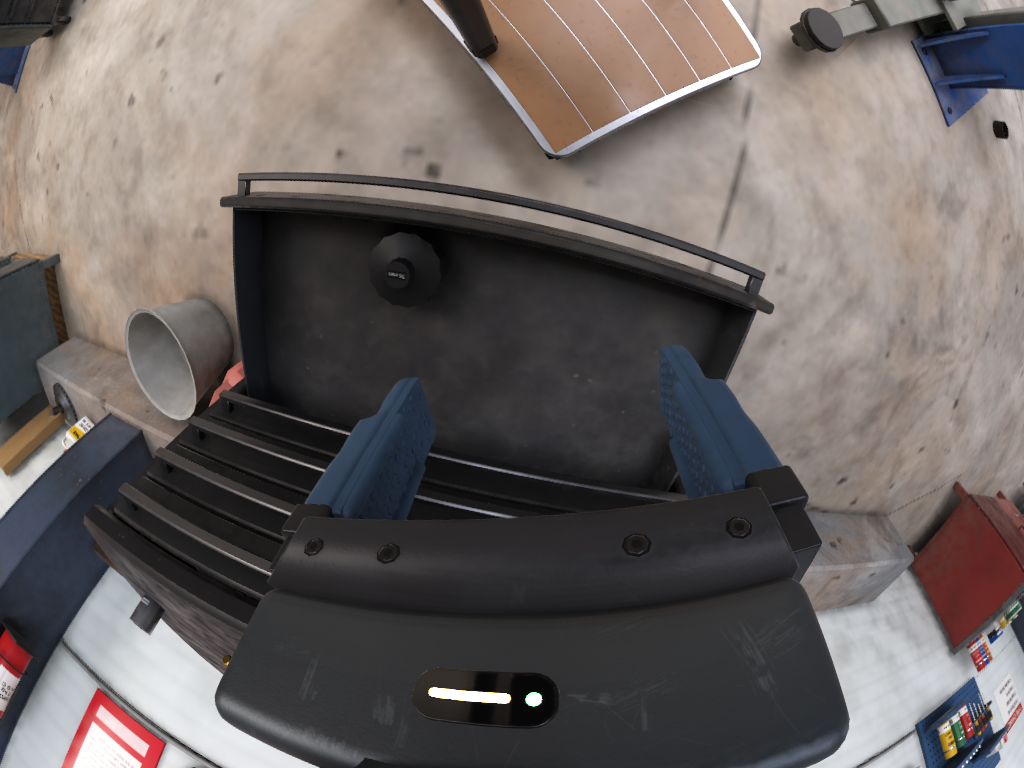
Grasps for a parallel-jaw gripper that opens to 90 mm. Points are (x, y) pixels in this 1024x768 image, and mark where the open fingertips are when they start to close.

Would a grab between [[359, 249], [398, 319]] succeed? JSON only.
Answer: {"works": false, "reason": "slips"}

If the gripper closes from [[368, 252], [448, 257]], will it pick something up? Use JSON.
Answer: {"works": true}

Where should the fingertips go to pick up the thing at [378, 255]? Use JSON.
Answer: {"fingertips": [[379, 238], [437, 296]]}

